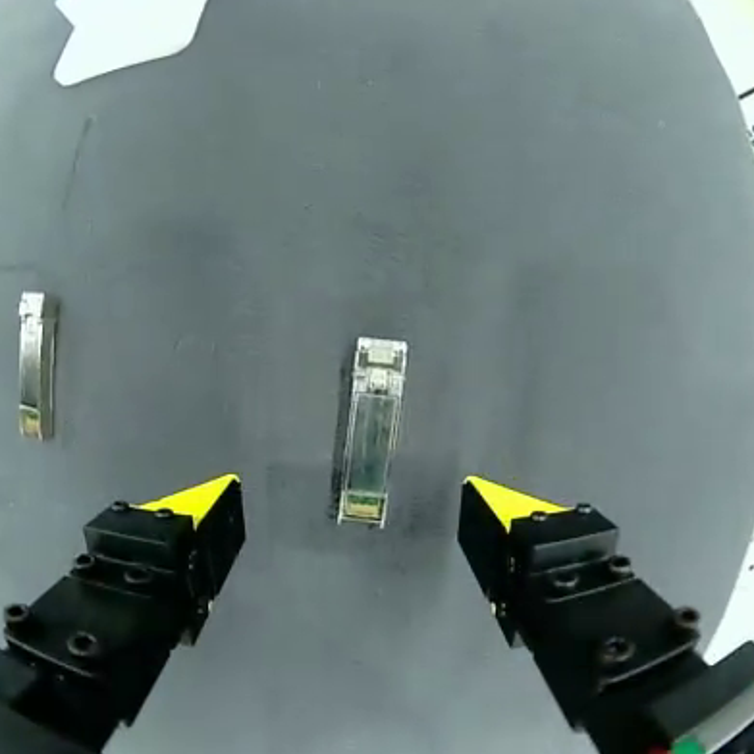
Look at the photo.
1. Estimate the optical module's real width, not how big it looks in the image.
1.6 centimetres.
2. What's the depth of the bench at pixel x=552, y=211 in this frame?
12.7 centimetres.
